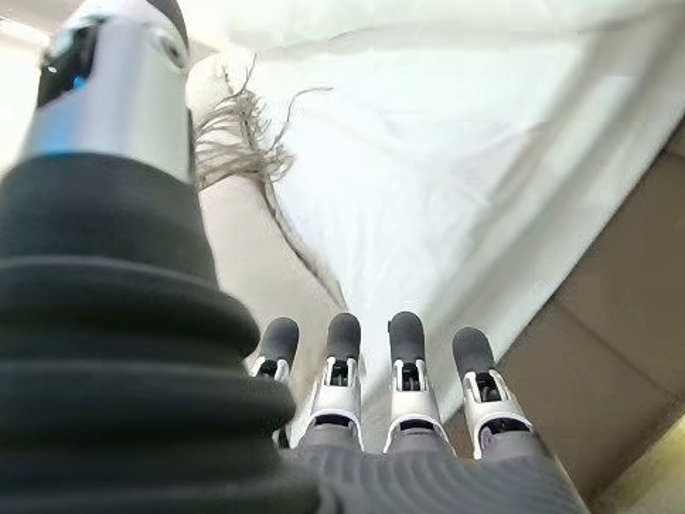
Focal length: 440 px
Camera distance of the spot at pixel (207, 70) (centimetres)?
147.3 centimetres
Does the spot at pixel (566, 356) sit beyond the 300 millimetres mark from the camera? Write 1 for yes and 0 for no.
1
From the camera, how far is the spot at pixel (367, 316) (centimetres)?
55.9 centimetres
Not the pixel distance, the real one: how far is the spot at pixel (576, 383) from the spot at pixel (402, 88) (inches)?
16.2 inches
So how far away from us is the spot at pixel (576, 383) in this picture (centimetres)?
49.0 centimetres
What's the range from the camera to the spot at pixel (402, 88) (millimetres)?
587 millimetres
